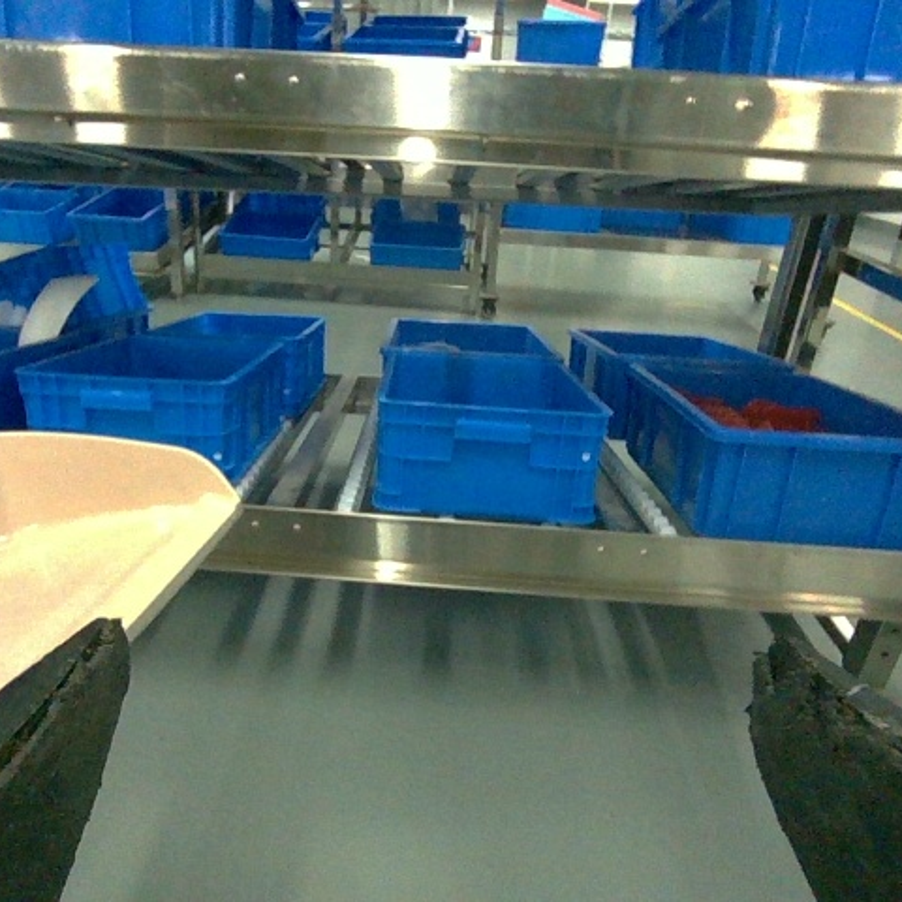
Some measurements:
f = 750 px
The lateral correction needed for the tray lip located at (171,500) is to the left.
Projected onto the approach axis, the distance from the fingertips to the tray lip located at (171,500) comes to twenty-six centimetres.
